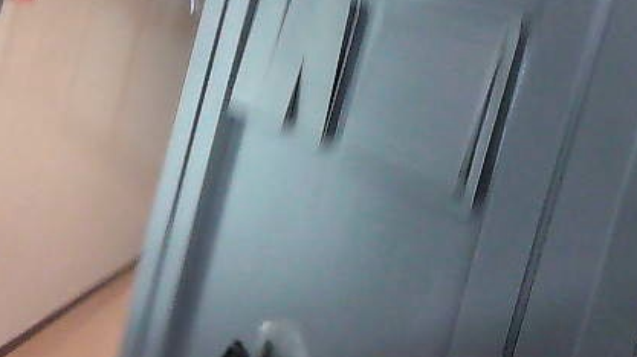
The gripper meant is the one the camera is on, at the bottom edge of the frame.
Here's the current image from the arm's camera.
[request] What is the separation between the fingertips and the narrow plate @ (277, 64)?
[reply] Approximately 12.6 inches.
